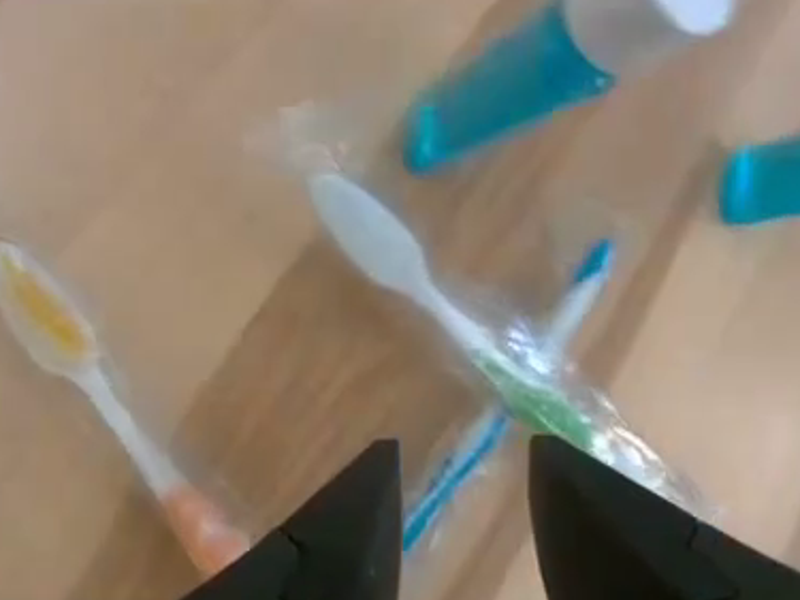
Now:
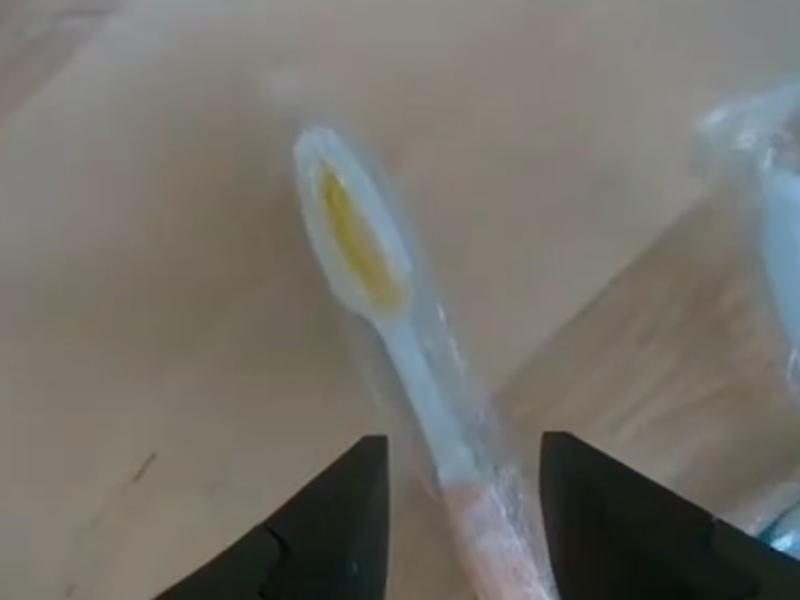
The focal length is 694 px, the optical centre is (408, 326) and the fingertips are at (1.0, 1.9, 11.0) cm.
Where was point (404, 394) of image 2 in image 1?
[105, 423]
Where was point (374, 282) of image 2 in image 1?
[70, 339]
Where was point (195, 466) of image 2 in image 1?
out of view
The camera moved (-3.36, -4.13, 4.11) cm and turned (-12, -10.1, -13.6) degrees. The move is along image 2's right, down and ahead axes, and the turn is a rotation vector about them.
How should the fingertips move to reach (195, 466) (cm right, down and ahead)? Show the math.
In image 1: out of view, so can't triangulate
Estimated depth ≈ 12.0 cm
Right of the camera = (x − centre x) × depth / focal length = (195 − 408) × 12.0 / 694 = -3.7 cm
Down from the camera = (y − centre y) × depth / focal length = (466 − 326) × 12.0 / 694 = 2.4 cm
From the fingertips = (right, down, depth) − fingertips = (-3.7, 2.4, 12.0) − (1.0, 1.9, 11.0) = (-4.7, 0.5, 1.0) cm
Between the fingers? maybe
